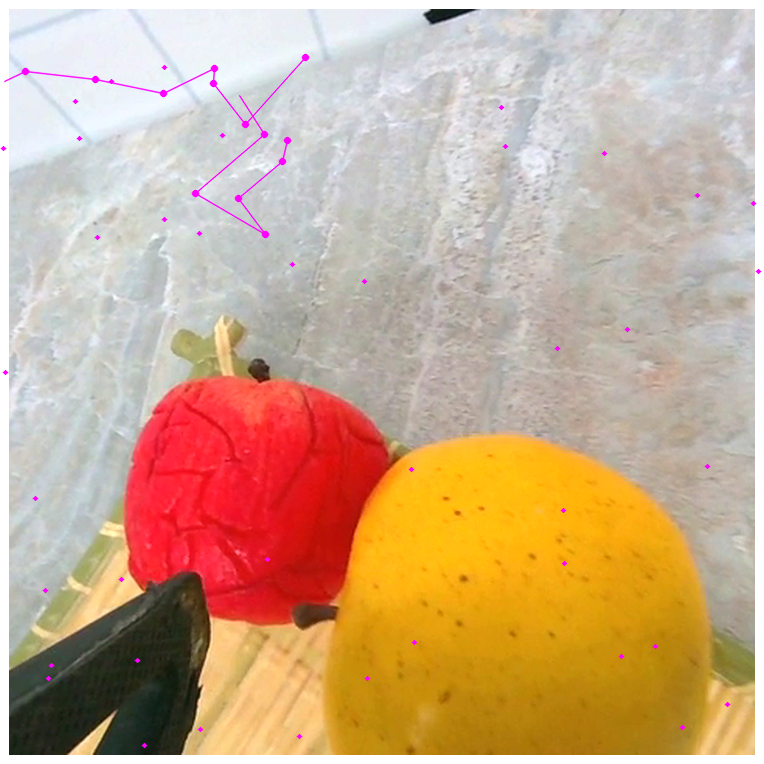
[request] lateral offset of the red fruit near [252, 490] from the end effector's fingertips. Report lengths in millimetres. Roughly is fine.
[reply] 49 mm to the left
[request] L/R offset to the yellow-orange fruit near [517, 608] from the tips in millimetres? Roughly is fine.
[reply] 4 mm to the right
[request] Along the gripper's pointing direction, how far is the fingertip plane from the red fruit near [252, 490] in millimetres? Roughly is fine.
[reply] around 34 mm
